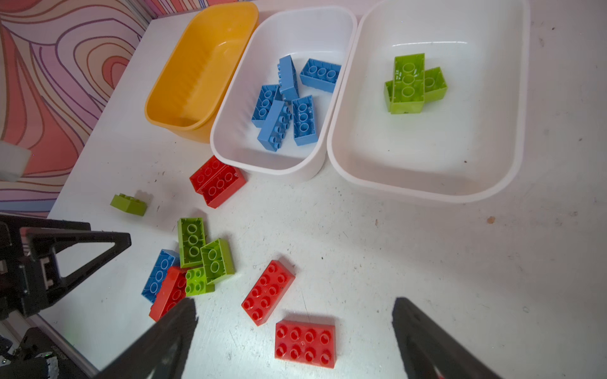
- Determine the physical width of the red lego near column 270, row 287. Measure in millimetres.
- It measures about 34 mm.
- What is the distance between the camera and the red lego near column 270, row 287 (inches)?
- Maybe 9.8 in.
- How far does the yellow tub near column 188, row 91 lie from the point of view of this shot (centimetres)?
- 43.3 cm from the camera.
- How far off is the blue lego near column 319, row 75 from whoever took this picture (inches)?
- I'd estimate 12.5 in.
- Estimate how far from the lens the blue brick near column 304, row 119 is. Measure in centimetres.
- Maybe 31.1 cm.
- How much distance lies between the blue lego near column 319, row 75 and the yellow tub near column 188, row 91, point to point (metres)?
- ~0.277 m
